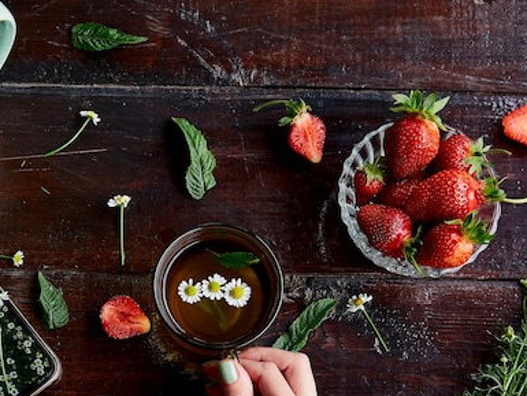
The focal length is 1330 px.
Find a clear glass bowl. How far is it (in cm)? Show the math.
Location: (352, 208)
Opposite edges: (342, 169), (457, 270)
Size in the image = sqrt((457 - 342)**2 + (270 - 169)**2) = 153 px
True size ~ 10.7 cm
Distance = focal length * true size / size in the image = 1330 * 10.7 / 153 = 93.0 cm
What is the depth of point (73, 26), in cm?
95.9
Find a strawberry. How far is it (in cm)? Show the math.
Location: (414, 134)
Opposite edges: (400, 180), (431, 93)
Size in the image = sqrt((431 - 400)**2 + (180 - 93)**2) = 92 px
True size ~ 6.2 cm
Distance = focal length * true size / size in the image = 1330 * 6.2 / 92 = 89.6 cm
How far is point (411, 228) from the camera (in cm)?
91.2
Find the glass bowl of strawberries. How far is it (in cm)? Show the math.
Location: (418, 207)
Opposite edges: (338, 185), (496, 229)
Size in the image = sqrt((496 - 338)**2 + (229 - 185)**2) = 164 px
True size ~ 11.1 cm
Distance = focal length * true size / size in the image = 1330 * 11.1 / 164 = 90.0 cm
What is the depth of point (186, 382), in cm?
94.1
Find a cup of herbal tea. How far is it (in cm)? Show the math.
Location: (218, 288)
Opposite edges: (174, 336), (262, 240)
Size in the image = sqrt((262 - 174)**2 + (336 - 240)**2) = 130 px
True size ~ 9.1 cm
Distance = focal length * true size / size in the image = 1330 * 9.1 / 130 = 93.1 cm
